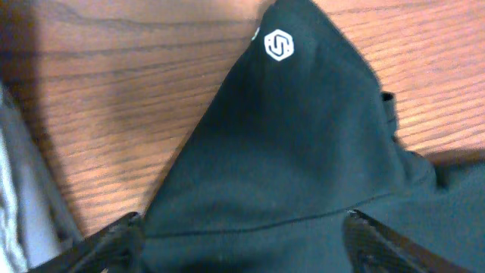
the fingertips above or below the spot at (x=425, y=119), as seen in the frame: below
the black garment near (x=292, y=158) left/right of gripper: right
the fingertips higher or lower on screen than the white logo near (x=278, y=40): lower
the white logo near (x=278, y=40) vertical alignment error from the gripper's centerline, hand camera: 0.058 meters up
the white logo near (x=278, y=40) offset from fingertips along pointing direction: 0.098 meters
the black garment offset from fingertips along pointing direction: 0.066 meters
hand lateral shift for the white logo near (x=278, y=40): 0.023 meters right
